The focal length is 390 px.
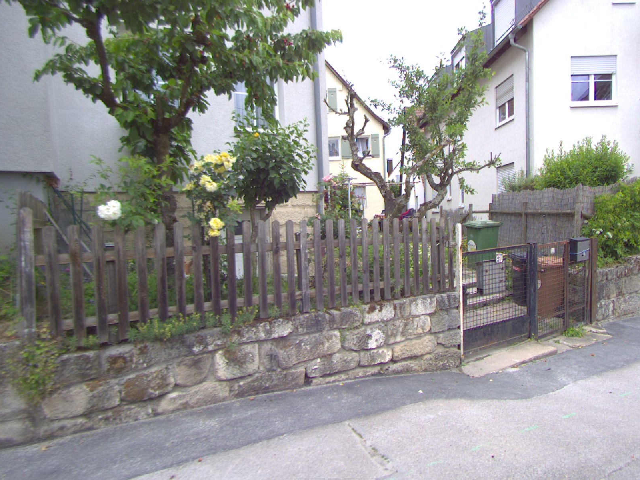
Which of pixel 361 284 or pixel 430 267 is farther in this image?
pixel 430 267

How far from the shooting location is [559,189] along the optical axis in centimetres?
706

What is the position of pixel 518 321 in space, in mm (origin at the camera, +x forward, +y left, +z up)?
(5046, -2606, -1033)

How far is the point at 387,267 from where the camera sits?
14.0 ft

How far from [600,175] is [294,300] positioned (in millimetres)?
6990

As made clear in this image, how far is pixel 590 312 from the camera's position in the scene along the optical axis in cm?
599

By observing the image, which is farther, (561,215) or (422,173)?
(561,215)

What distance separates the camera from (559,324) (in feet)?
18.5

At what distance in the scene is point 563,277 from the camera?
555 centimetres

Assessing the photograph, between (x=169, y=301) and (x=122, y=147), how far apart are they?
10.2 ft

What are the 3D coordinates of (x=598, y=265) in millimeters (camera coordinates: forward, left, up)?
(6565, -4781, -416)

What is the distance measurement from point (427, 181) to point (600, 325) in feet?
11.9

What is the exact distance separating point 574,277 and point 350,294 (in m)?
4.24

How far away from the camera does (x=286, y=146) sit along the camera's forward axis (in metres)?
4.80

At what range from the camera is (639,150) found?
11.6m

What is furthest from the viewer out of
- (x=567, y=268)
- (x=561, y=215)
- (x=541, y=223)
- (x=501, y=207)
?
(x=501, y=207)

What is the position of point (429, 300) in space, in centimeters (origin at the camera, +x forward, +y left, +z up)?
(423, -119, -64)

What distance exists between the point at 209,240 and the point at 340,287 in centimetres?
131

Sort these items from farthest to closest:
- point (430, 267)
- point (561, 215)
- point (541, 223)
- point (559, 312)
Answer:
point (541, 223) > point (561, 215) > point (559, 312) > point (430, 267)

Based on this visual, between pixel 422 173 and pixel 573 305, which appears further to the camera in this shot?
pixel 573 305

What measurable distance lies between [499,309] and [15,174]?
692cm

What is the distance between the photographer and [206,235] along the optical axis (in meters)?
3.03

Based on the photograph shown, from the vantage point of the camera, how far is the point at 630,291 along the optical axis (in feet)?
22.2
